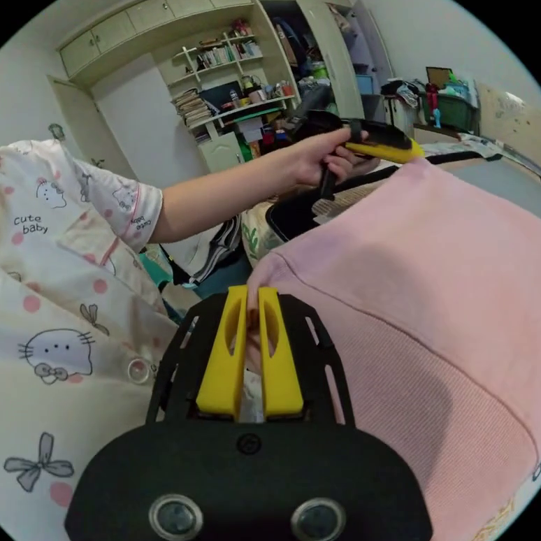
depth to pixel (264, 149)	2.48 m
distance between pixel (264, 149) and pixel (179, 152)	1.21 m
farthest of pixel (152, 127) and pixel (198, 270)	Pixel (152, 127)
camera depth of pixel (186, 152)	2.47 m
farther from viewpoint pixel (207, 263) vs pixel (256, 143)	Pixel (256, 143)
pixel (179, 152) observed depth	2.44 m
